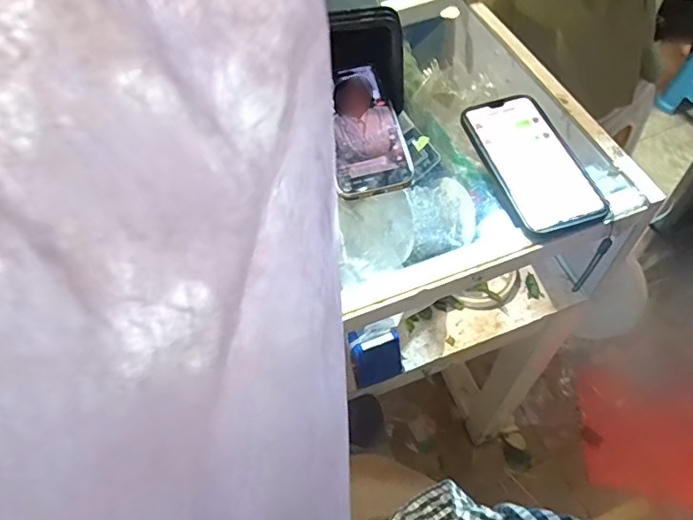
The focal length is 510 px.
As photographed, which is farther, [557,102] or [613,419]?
[613,419]

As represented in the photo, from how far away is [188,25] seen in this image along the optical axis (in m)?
0.080

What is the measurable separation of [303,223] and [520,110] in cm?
43.4

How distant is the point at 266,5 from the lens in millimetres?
85

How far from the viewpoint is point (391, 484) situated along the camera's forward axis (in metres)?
0.482

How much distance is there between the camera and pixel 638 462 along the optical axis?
39.53 inches

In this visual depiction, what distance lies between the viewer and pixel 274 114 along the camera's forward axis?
0.269 feet

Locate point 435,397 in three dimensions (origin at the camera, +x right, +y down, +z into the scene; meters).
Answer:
(0.191, 0.295, 1.080)

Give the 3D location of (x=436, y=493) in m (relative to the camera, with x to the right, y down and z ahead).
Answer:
(0.063, 0.163, 0.350)

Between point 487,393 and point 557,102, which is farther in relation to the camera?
point 487,393

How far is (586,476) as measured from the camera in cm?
102.4

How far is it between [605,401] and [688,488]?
206 mm

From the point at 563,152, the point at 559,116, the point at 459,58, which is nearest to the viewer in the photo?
the point at 563,152

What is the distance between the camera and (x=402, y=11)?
0.657 m

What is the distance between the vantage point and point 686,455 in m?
0.961

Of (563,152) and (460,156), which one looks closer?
(563,152)

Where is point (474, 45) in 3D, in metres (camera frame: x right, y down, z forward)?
(0.160, -0.268, 0.627)

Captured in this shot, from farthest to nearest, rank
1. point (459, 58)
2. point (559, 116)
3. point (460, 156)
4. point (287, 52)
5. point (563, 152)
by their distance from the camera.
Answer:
point (459, 58)
point (460, 156)
point (559, 116)
point (563, 152)
point (287, 52)

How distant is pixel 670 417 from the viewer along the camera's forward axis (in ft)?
3.230

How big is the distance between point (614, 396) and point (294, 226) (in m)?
1.130

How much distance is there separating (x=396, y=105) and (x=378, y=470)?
1.144 feet

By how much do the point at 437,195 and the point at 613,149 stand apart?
0.171 m

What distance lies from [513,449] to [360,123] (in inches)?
33.32
